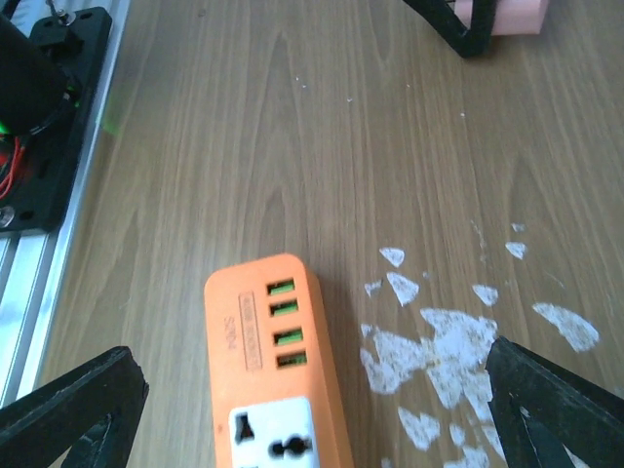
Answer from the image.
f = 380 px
[request] Looking at this wrist-camera photo, should the end effector go up or down to be pointed right at the orange socket at column 278, row 414?
[reply] down
[request] Say whether the arm needs to shift left or right to align with the orange socket at column 278, row 414.
[reply] left
[request] The white plug: left or right of the hand?
[reply] left
[request] Test item: indicate whether the pink block is located left or right of the gripper.
[reply] right
[request] by how far is the white plug above or below the gripper axis in the wrist cam image
(in millimeters) Use signs: + is up.
[reply] -62
[request] Estimate how far from the lens the orange socket at column 278, row 414 is. (in millimeters)
[reply] 148
